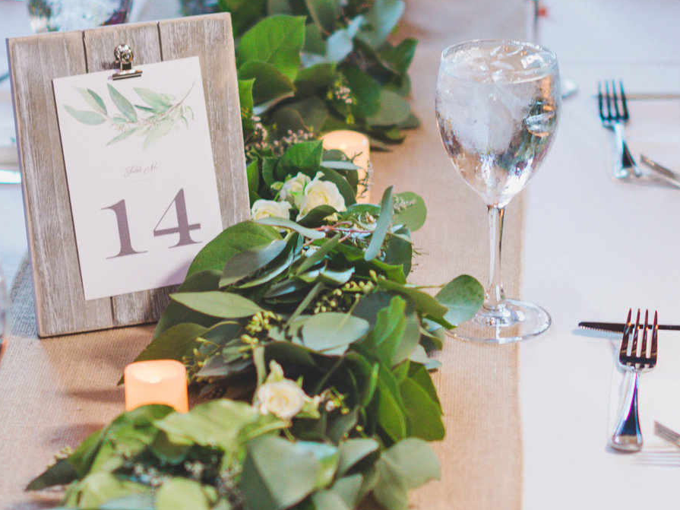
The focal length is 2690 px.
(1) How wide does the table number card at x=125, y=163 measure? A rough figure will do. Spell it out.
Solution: Fifteen centimetres.
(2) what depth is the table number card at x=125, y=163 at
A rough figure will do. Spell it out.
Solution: One hundred seventy-four centimetres.
